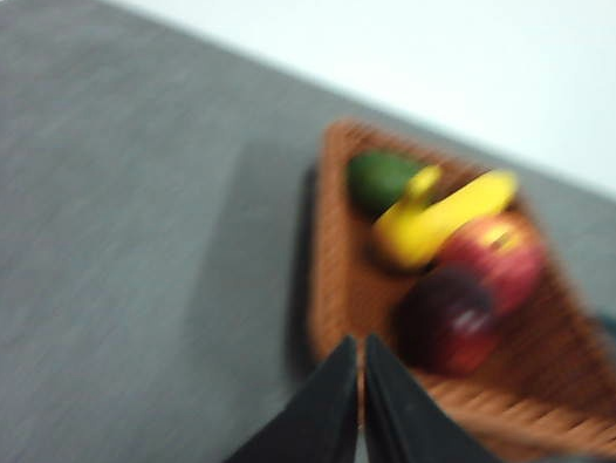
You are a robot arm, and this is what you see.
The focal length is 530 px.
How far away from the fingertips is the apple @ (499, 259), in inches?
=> roughly 9.8 inches
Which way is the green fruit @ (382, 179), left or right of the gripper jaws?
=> right
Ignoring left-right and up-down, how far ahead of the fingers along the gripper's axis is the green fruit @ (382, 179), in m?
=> roughly 0.312 meters
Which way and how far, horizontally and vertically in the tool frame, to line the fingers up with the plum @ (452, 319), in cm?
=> right 5.0 centimeters; down 8.3 centimeters
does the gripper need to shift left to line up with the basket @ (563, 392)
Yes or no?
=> no
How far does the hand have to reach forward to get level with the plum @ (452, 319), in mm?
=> roughly 154 millimeters
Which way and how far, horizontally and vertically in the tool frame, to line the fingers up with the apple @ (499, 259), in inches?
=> right 3.6 inches; down 3.0 inches
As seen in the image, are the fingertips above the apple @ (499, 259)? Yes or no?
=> no
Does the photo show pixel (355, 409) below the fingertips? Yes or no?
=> yes
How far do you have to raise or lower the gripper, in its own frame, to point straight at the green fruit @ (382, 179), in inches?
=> down 1.9 inches
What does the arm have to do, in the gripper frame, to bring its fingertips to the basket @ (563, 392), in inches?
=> right 4.9 inches; down 5.6 inches; forward 6.6 inches
